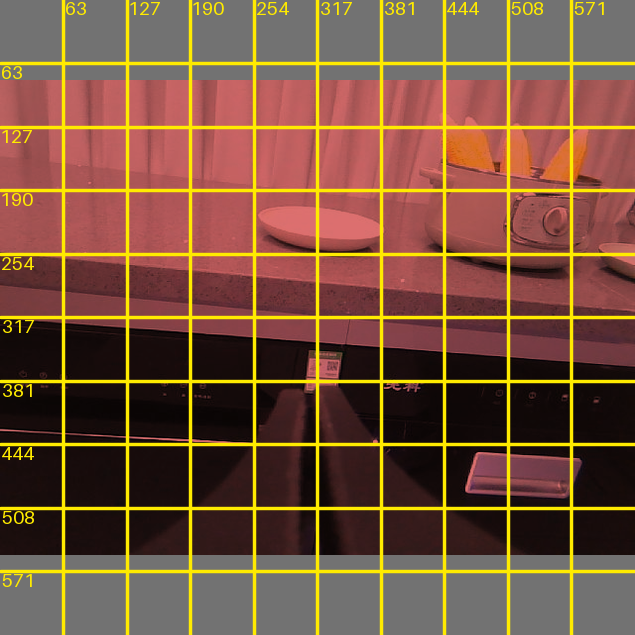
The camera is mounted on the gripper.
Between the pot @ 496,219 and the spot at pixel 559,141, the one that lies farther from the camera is the spot at pixel 559,141.
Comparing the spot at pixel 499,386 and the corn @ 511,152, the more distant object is the corn @ 511,152.
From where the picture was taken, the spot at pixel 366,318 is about 24.6 in away.
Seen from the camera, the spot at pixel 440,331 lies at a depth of 25.1 in.
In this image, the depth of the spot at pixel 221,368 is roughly 25.5 in.
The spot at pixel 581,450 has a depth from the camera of 28.7 in.
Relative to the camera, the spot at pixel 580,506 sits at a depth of 30.3 in.
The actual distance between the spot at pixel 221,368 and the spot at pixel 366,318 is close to 8.0 in.
